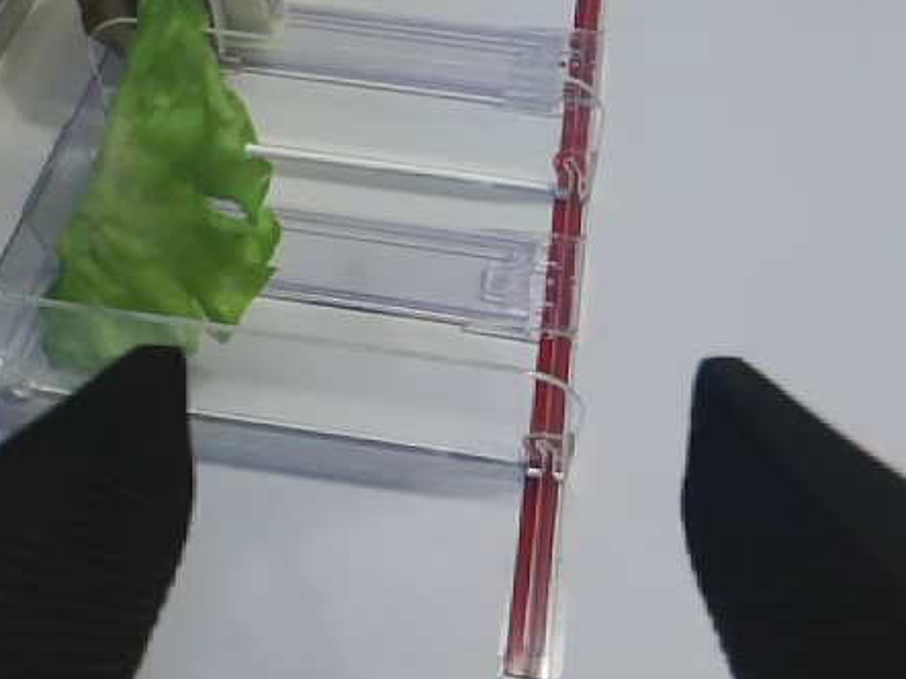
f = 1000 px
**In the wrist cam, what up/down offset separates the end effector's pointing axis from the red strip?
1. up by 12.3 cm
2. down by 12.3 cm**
2

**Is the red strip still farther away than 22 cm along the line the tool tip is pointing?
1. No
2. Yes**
1

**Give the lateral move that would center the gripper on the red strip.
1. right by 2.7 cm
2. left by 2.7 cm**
1

